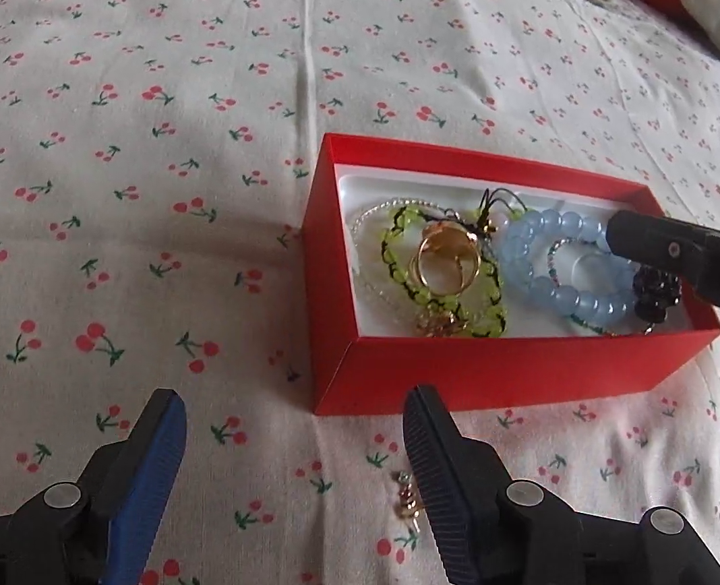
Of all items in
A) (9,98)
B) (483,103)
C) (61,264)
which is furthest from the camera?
(483,103)

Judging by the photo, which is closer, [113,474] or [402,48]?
[113,474]

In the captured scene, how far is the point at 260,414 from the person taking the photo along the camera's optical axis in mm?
170

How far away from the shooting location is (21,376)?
146 millimetres

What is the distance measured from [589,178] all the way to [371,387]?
0.153m

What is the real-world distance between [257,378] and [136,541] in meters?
0.106

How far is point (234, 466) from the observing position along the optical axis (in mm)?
156

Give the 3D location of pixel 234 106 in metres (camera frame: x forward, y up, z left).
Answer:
(0.255, 0.102, 0.068)

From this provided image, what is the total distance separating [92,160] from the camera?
0.688 ft

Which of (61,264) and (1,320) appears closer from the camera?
(1,320)

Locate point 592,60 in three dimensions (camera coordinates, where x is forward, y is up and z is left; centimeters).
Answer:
(40.1, 21.4, -22.8)

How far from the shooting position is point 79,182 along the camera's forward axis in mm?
200

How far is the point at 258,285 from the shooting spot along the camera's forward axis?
0.662ft

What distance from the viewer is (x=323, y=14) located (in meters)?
0.330

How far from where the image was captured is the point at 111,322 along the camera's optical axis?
0.167 m

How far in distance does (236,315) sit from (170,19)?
239mm

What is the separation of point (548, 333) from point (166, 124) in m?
0.208
